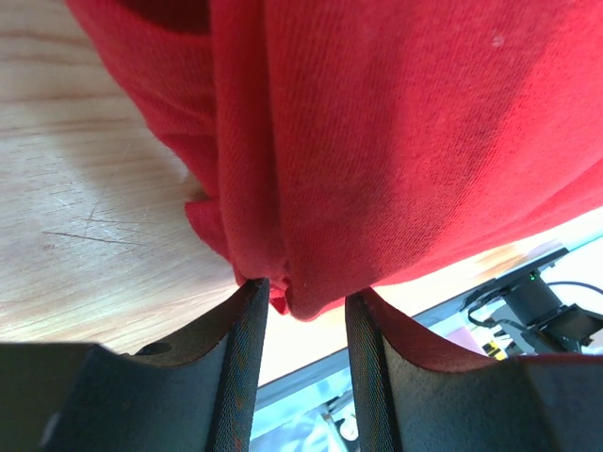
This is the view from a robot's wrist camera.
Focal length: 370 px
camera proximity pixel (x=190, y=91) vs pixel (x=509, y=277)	pixel (x=190, y=91)
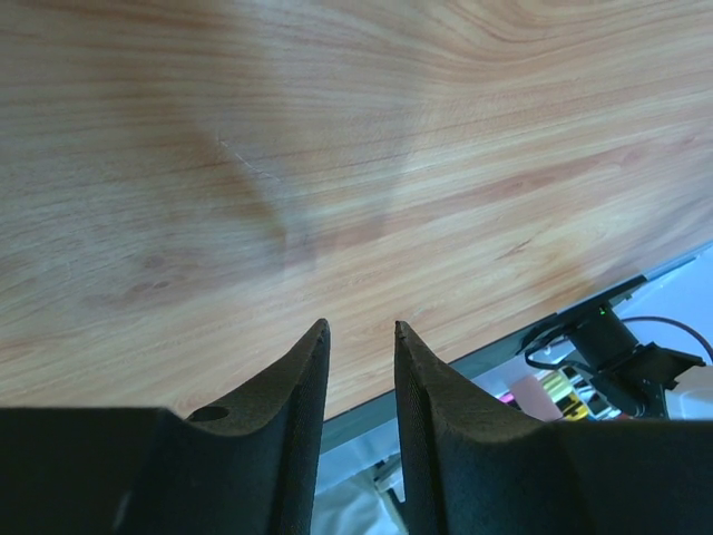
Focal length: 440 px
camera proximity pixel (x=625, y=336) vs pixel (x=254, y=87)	pixel (x=254, y=87)
